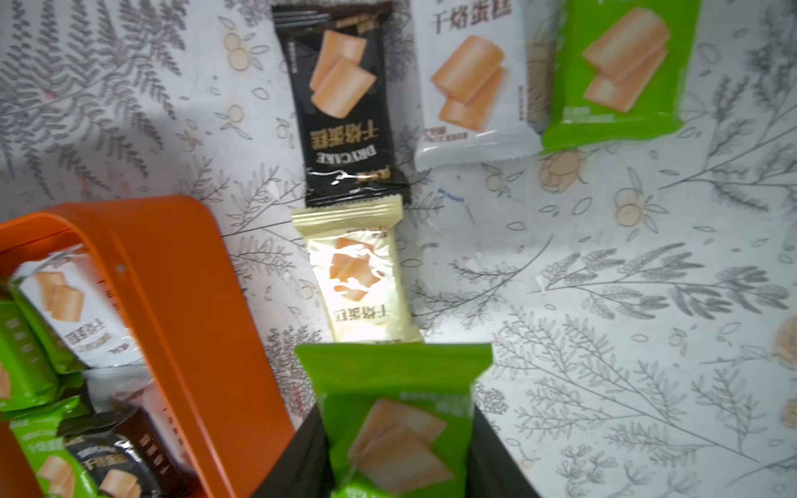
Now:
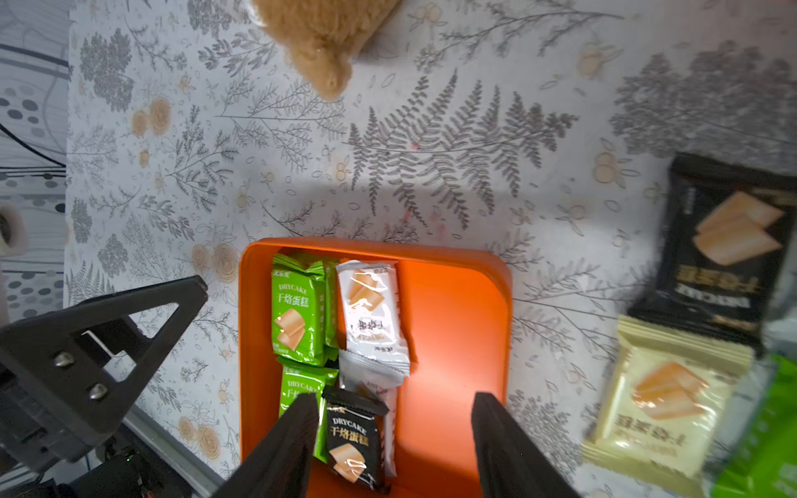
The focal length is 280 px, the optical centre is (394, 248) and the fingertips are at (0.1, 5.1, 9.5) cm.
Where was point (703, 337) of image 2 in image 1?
[362, 201]
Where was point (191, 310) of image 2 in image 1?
out of view
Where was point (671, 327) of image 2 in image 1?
[338, 203]
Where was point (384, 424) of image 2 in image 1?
[149, 426]
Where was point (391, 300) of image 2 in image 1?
[95, 291]
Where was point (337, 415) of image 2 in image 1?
[79, 447]
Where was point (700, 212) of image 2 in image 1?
[305, 66]
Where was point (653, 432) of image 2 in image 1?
[363, 314]
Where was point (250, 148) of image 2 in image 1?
out of view
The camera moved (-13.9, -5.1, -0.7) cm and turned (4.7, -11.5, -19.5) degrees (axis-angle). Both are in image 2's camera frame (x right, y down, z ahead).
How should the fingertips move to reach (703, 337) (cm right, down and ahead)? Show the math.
In image 1: (362, 201)
Lens distortion: small
Corrected for the turn = (362, 201) rotated by (-4.7, 11.5, 19.5) degrees = (431, 225)
Shift in x = 431 - 703 = -272 px
Pixels from centre = 431 - 394 = 37 px
Depth = (focal length × move right - pixels from centre × move ahead) / shift = (280 × (-13.9) - 37 × (-0.7)) / (-272) = (-3892 - (-25.9)) / (-272) = -3866.1 / (-272) = 14.2 cm
Right of the camera ≈ 15.8 cm
Down from the camera ≈ 4.2 cm
Offset = (right, down, depth) - fingertips = (15.8, 4.2, 14.2) - (0.1, 5.1, 9.5) = (15.7, -0.9, 4.7) cm
Between the fingers? no
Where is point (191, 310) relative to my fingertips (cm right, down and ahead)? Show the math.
In image 1: out of view, so can't triangulate
Depth by eye ≈ 17.5 cm
Right of the camera ≈ -12.7 cm
Down from the camera ≈ 3.6 cm
Offset = (right, down, depth) - fingertips = (-12.7, 3.6, 17.5) - (0.1, 5.1, 9.5) = (-12.8, -1.5, 8.0) cm
Between the fingers? no
